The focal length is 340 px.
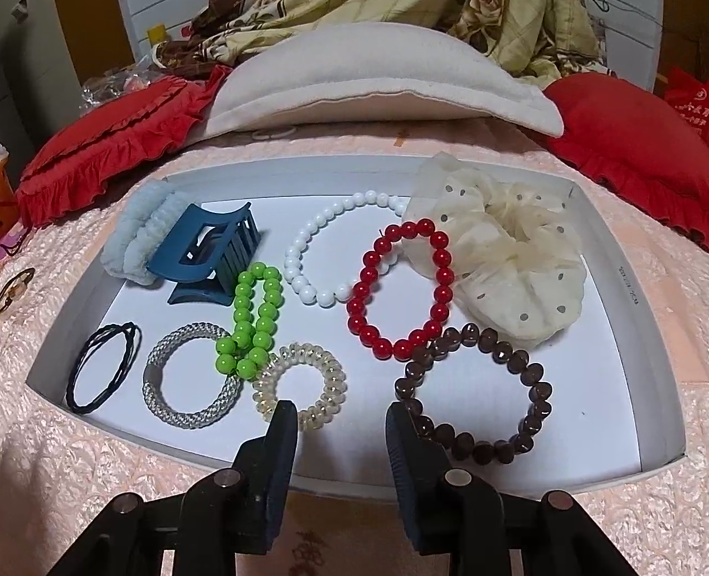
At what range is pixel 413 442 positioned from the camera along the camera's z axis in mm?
93

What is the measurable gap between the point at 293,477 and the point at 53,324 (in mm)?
174

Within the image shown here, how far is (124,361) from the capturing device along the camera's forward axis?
6.32 inches

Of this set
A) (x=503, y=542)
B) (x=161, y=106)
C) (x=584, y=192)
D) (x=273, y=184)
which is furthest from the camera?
(x=161, y=106)

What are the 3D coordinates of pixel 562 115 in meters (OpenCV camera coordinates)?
(0.248, -0.212, 0.317)

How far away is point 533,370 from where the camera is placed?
0.465 feet

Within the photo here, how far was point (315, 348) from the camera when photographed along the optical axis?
0.521 feet

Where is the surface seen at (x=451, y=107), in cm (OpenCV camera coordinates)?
(9.4, -17.5, 29.0)

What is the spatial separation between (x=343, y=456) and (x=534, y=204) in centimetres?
17.8

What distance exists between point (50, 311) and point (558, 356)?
1.170 ft

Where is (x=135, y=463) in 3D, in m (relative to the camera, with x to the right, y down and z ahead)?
(-0.105, 0.082, 0.124)

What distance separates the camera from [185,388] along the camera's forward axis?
0.15m

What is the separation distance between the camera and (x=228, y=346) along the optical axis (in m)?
0.15

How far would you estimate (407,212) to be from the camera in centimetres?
19.3

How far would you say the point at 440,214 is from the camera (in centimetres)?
18.5

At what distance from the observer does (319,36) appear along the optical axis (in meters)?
0.34

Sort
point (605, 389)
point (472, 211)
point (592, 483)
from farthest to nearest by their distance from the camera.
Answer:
point (472, 211)
point (605, 389)
point (592, 483)

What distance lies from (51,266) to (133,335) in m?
0.20

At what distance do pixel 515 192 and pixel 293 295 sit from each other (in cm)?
15.2

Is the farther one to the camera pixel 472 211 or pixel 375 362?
pixel 472 211

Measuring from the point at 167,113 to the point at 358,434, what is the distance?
0.39m

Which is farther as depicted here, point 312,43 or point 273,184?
point 312,43

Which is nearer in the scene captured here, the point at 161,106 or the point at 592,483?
the point at 592,483
